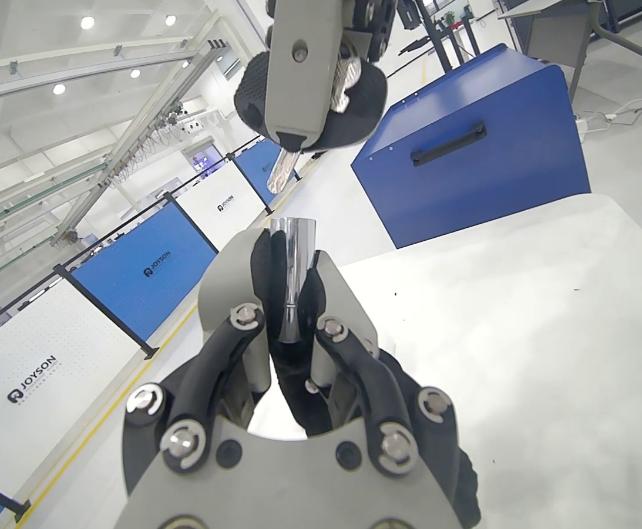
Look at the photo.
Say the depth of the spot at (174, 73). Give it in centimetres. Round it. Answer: 492 centimetres
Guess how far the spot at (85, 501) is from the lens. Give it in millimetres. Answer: 1460 millimetres
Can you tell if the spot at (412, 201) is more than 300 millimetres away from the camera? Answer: Yes
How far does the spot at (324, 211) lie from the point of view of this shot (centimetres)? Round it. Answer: 324 centimetres
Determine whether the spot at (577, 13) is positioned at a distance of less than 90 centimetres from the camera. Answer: No
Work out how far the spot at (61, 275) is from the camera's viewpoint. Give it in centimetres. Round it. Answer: 226 centimetres
